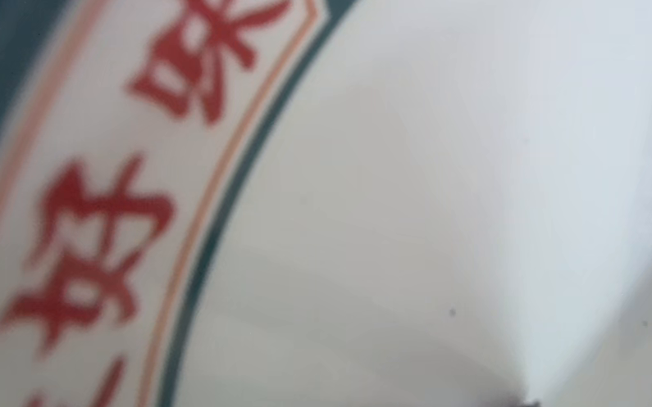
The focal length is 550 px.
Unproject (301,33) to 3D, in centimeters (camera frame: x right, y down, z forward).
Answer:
(-0.3, -1.7, 5.8)

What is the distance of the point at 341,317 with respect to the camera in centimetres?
7.7

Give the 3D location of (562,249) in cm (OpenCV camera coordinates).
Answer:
(4.1, 0.7, 9.6)

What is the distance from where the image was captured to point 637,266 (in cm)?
11.1

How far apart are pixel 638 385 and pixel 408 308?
0.07 metres

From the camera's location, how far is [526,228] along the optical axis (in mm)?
90

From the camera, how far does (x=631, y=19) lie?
0.08 meters

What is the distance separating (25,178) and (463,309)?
6.4 cm

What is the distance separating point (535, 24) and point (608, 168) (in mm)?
34

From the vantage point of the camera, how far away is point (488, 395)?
0.10m

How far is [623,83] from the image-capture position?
0.292 feet

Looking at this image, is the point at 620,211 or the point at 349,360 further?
the point at 620,211

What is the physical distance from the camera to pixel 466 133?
75mm

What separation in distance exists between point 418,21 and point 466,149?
0.066ft

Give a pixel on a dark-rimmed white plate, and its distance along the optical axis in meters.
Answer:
(453,151), 0.076 meters

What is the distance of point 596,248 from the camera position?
102 millimetres

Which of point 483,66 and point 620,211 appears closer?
point 483,66
